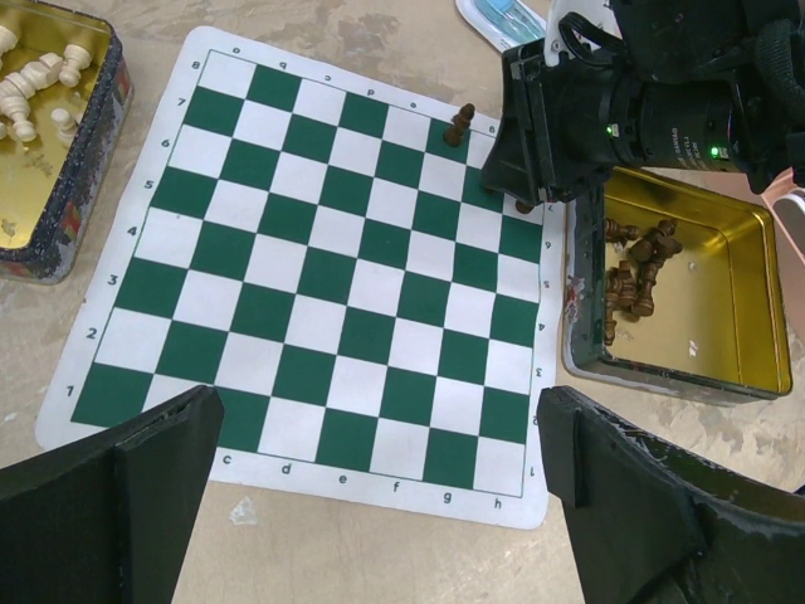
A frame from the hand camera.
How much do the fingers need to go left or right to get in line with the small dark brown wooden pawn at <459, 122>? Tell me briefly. It comes to 4.4 cm right.
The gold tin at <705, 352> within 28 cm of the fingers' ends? no
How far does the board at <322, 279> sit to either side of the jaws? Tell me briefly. 5.8 cm left or so.
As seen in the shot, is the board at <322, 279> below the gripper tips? No.
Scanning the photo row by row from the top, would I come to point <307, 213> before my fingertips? Yes.
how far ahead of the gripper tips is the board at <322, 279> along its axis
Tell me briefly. Around 19.7 cm to go.
